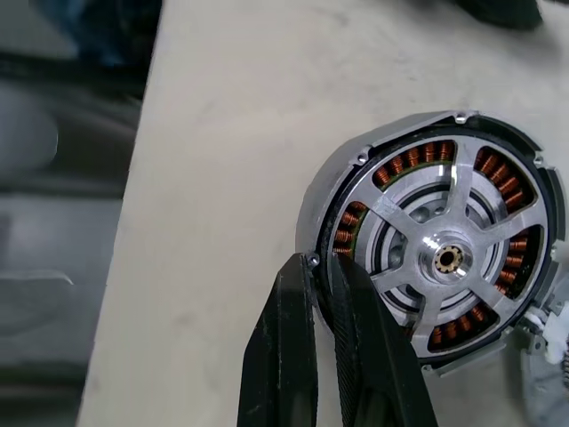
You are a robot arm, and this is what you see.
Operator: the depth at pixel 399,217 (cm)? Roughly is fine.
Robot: Around 10 centimetres.
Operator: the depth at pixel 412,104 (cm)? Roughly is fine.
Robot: Around 20 centimetres.
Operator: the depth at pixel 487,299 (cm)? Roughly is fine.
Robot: Around 10 centimetres.
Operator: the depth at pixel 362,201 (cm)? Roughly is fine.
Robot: Around 10 centimetres.
